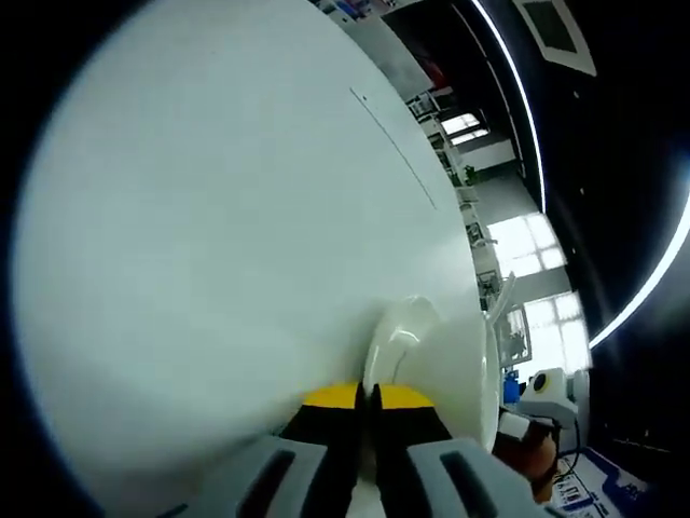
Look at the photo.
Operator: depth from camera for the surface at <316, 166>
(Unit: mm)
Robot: Looks like 142 mm.
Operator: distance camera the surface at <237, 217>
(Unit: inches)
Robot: Roughly 3.5 in.
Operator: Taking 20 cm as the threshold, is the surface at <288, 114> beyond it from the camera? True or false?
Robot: False
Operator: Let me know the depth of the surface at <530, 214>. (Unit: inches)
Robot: 171.4 in from the camera.
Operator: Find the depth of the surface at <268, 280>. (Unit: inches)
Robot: I'd say 3.8 in.
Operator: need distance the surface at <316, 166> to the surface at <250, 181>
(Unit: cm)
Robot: My estimate is 5.9 cm.
